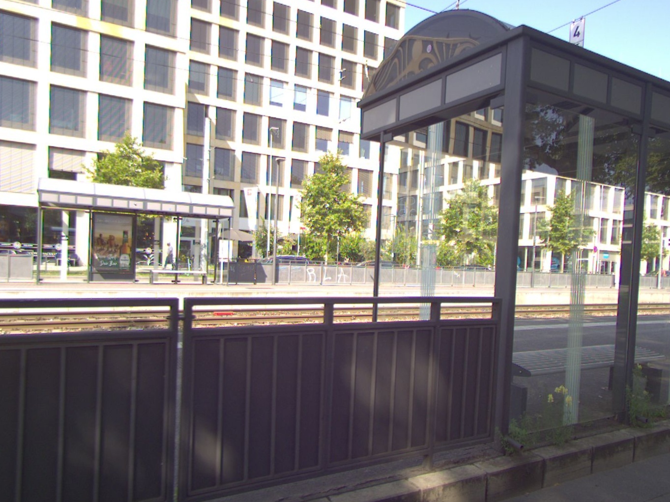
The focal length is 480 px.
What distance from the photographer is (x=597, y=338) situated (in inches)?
297

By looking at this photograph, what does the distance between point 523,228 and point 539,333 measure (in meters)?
52.9

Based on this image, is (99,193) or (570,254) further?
(570,254)

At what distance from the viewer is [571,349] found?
21.8 feet

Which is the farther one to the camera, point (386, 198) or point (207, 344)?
point (386, 198)

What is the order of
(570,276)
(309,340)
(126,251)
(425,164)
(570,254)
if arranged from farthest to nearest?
(570,254)
(570,276)
(126,251)
(309,340)
(425,164)

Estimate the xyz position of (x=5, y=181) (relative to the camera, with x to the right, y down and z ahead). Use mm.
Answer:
(-20123, -4029, 28968)

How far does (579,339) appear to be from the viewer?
738cm

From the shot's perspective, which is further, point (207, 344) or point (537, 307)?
point (537, 307)

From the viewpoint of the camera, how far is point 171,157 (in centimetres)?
3379

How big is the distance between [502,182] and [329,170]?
3032cm

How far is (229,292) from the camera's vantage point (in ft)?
43.2

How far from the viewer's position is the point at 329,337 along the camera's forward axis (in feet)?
20.4

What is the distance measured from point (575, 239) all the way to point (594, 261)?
8.95 ft

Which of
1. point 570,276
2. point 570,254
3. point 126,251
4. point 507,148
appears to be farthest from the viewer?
point 570,254

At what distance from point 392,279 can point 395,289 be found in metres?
5.05

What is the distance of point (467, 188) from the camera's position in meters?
39.2

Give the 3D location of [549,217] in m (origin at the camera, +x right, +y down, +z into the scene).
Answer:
(20.03, -2.97, 46.17)

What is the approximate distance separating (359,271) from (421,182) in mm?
16820

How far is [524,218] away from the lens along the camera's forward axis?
2254 inches

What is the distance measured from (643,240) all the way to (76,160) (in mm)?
53359

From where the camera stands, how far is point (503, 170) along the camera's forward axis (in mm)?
3092

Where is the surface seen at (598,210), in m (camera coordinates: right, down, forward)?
(31.68, -4.63, 59.57)
